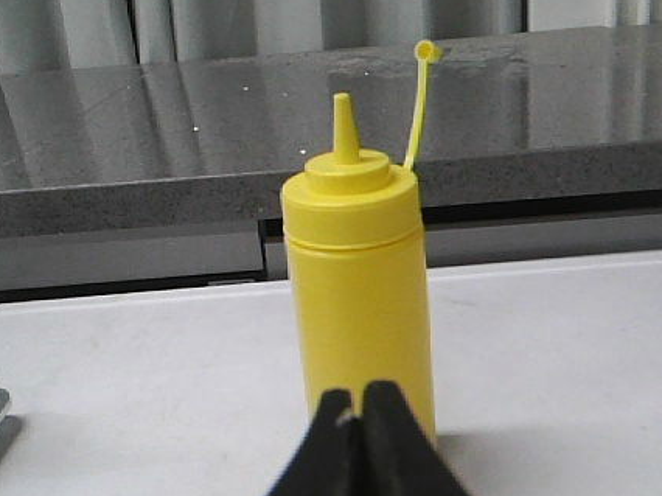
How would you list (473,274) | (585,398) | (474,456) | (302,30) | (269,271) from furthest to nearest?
(302,30), (269,271), (473,274), (585,398), (474,456)

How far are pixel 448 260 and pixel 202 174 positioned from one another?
0.696 ft

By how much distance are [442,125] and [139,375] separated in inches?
13.51

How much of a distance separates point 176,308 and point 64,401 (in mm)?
129

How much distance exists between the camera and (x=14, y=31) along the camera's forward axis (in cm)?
118.6

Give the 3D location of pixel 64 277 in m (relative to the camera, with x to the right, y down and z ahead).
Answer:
(-0.224, 0.025, 0.656)

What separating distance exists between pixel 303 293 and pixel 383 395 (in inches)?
8.89

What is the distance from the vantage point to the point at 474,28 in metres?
1.188

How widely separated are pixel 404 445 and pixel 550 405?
0.375m

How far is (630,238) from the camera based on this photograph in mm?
617

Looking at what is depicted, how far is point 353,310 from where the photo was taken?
0.324m

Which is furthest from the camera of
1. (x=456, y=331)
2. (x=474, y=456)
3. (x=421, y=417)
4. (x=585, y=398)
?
(x=456, y=331)

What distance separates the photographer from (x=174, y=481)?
418mm

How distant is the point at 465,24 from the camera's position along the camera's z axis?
1190 millimetres

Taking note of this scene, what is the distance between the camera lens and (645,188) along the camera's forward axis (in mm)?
587

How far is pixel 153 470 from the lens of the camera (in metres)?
0.429

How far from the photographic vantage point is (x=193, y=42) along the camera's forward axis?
117.8cm

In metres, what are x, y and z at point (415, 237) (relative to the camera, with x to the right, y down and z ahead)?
(0.037, -0.005, 0.328)

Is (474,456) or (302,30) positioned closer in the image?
(474,456)

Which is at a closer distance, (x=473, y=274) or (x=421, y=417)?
(x=421, y=417)

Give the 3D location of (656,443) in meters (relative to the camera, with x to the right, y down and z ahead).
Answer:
(0.171, 0.103, 0.401)
